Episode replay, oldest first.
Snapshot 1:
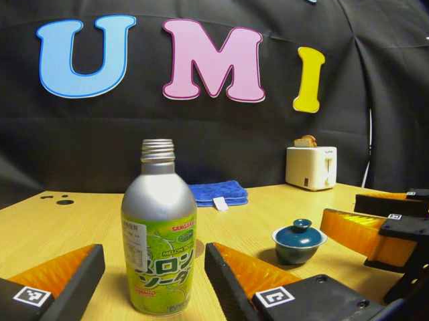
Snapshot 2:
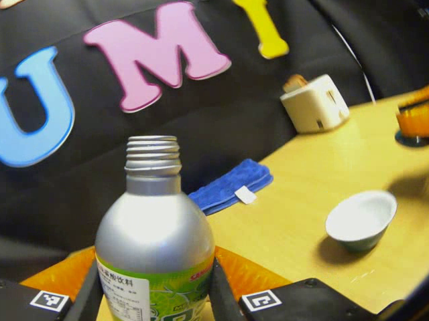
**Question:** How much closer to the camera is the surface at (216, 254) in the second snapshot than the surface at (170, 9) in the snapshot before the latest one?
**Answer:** 15.8 inches

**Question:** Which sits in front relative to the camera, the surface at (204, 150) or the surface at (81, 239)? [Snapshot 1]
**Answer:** the surface at (81, 239)

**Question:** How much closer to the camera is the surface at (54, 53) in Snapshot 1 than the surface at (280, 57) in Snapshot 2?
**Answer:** 10.1 inches

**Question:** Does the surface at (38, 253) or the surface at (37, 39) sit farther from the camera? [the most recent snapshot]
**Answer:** the surface at (38, 253)

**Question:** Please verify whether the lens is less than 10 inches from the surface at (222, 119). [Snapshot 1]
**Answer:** no

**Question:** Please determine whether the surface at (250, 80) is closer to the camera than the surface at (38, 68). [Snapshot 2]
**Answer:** no

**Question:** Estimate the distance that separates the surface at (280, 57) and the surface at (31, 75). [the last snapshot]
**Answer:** 31.9 inches

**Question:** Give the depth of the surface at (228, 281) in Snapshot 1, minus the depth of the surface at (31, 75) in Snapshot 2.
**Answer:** -10.5 inches

